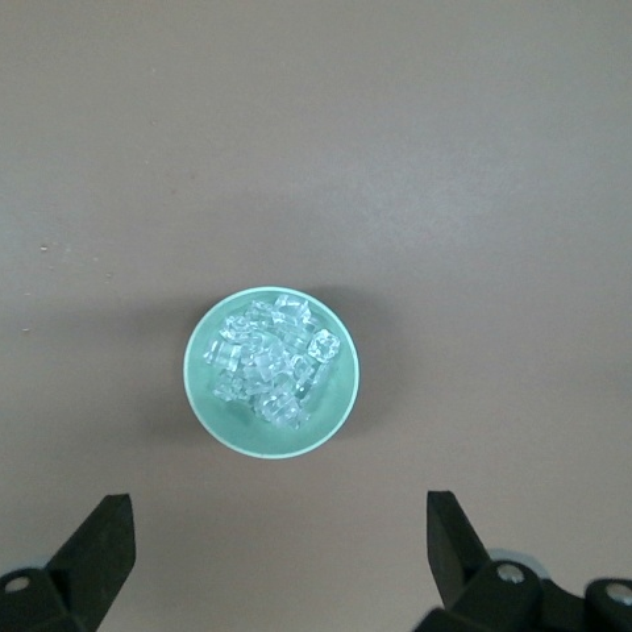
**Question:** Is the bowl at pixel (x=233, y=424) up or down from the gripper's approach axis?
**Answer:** Down.

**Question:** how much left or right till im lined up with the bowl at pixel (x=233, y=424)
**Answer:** 0.053 m to the left.

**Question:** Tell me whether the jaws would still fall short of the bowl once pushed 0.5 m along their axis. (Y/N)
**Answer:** N.

